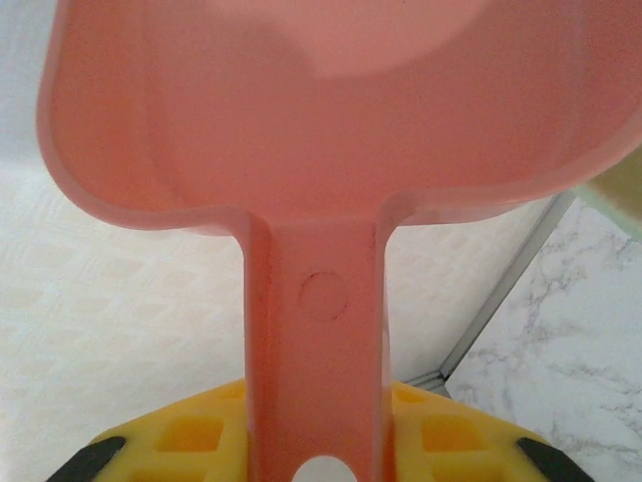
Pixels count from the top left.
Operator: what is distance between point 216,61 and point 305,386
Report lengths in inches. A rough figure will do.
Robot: 4 inches
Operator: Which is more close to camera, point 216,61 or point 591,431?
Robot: point 216,61
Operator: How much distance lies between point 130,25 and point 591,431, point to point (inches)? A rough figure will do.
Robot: 26 inches
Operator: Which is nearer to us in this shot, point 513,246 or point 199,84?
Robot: point 199,84
